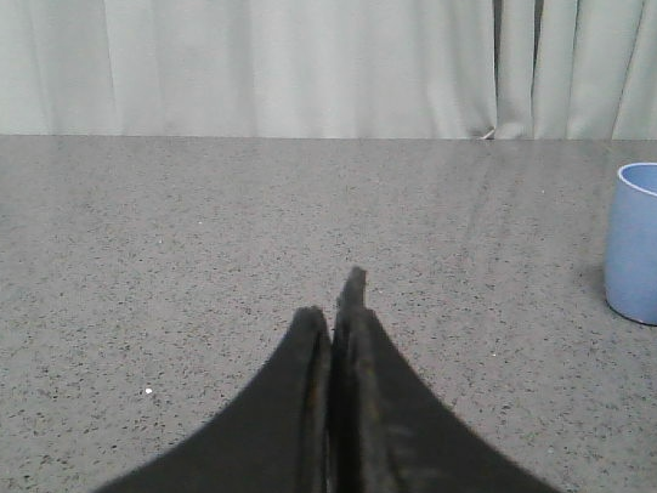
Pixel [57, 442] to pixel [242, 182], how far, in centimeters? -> approximately 39.2 centimeters
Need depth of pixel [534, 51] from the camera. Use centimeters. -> approximately 80.5 centimeters
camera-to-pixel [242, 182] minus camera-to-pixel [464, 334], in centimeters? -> approximately 25.2 centimeters
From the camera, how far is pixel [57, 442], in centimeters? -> approximately 33.6 centimeters
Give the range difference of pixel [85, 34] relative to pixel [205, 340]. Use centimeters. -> approximately 33.1 centimeters
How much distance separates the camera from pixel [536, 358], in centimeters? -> approximately 40.8 centimeters
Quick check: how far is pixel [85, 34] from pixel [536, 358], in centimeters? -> approximately 65.9 centimeters
